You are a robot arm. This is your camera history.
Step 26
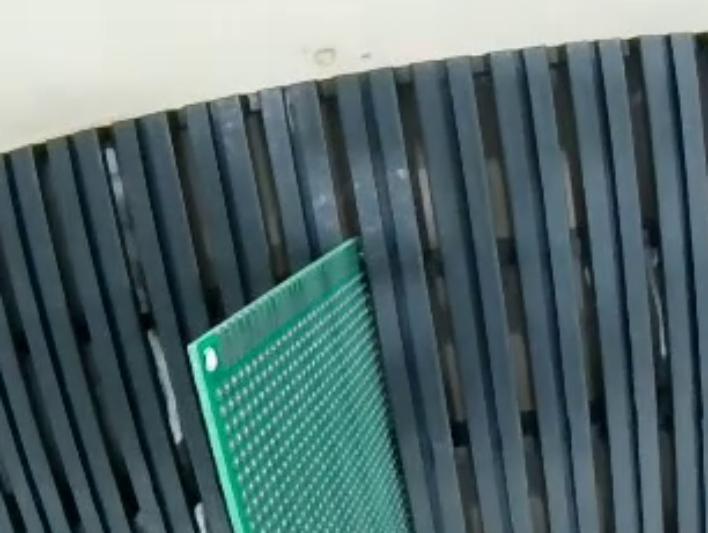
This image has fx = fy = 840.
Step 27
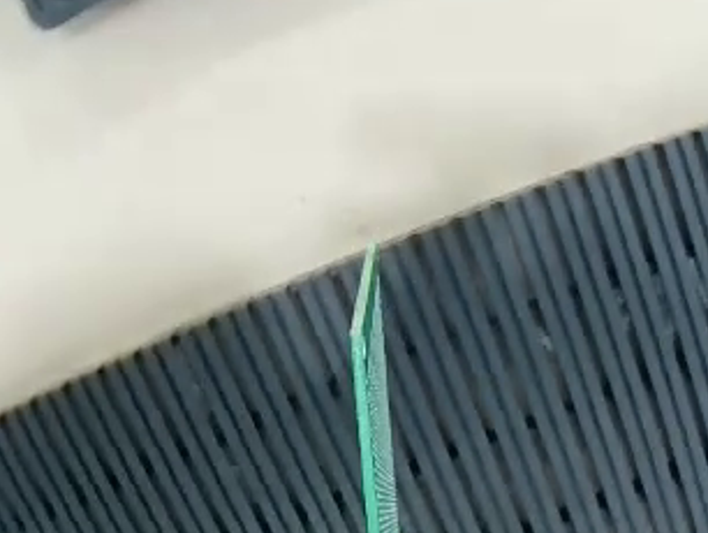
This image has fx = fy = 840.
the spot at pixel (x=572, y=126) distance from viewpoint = 316mm
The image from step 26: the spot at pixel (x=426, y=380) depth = 180mm
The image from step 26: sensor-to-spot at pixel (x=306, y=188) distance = 178mm
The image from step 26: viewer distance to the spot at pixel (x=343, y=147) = 177mm
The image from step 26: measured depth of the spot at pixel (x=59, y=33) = 193mm
